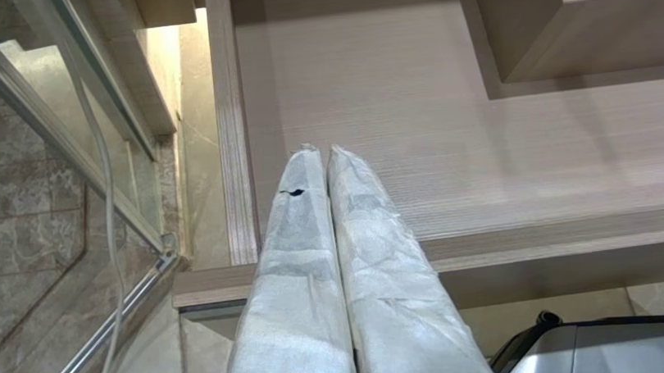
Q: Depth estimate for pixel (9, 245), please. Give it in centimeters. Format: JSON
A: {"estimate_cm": 64.6}
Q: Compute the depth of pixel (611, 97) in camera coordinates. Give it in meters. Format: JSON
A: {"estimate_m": 0.539}
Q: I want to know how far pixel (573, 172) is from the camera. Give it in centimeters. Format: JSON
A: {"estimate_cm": 50.9}
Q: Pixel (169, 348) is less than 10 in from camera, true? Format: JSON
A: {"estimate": false}
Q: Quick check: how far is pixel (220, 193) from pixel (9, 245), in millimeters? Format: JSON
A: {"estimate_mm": 286}
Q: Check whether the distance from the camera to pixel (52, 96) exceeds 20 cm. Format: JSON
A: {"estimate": true}
